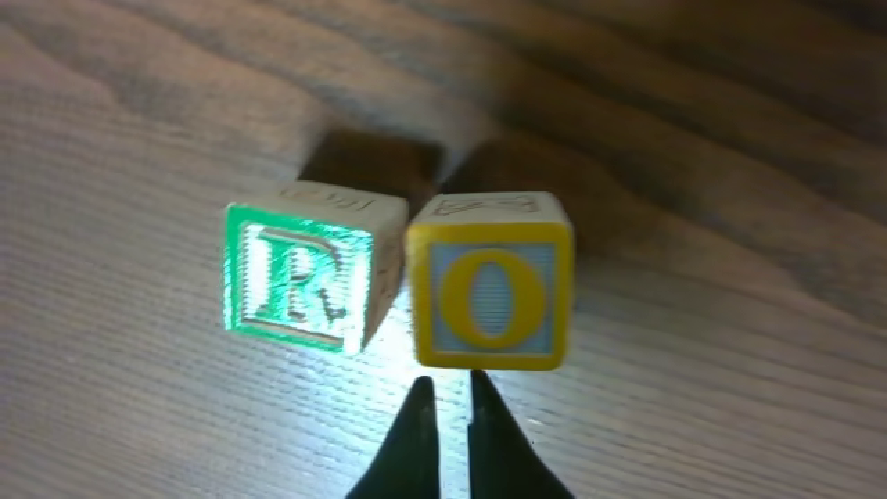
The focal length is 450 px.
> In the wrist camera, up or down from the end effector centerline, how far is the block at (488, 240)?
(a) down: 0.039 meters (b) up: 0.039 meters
b
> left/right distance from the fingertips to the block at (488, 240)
Right: 0.009 meters
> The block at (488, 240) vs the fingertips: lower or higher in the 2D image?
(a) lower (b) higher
b
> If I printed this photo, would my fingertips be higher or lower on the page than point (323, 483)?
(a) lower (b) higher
b
